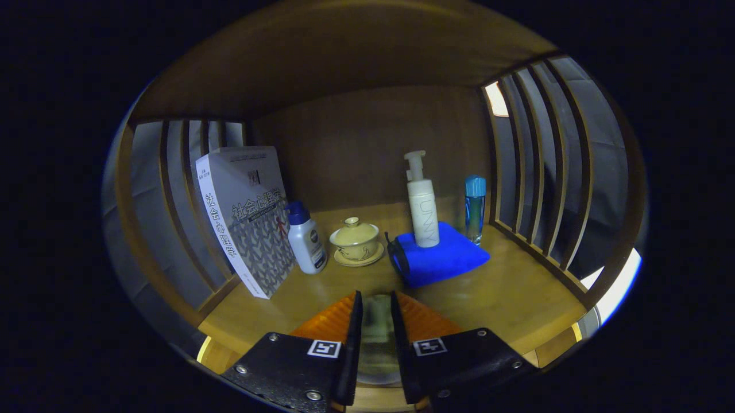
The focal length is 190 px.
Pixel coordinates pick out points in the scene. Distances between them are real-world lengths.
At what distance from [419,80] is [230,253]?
0.43 m

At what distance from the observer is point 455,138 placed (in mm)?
301

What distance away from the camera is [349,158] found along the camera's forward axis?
32.5 cm

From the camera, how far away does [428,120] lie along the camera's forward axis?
0.957ft

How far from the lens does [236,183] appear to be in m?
0.19

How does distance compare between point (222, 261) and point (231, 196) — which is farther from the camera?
point (222, 261)

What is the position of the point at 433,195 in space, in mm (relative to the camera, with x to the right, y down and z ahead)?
(89, -31, 270)

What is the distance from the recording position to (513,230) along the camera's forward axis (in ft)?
0.87

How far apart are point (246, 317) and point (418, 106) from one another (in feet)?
1.55

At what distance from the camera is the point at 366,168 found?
331 mm

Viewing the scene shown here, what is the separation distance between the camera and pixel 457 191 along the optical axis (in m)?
0.34

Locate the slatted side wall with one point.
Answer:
[172,189]

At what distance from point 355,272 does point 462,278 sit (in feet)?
0.50

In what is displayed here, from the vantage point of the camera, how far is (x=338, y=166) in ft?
1.09

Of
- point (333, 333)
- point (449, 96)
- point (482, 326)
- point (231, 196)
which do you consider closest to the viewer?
point (333, 333)

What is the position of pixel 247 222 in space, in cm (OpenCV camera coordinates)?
(-16.2, 1.2, 20.2)

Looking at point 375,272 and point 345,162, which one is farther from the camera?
point 345,162

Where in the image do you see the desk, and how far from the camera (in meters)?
[505, 299], 0.156 meters

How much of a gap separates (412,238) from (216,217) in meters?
0.30
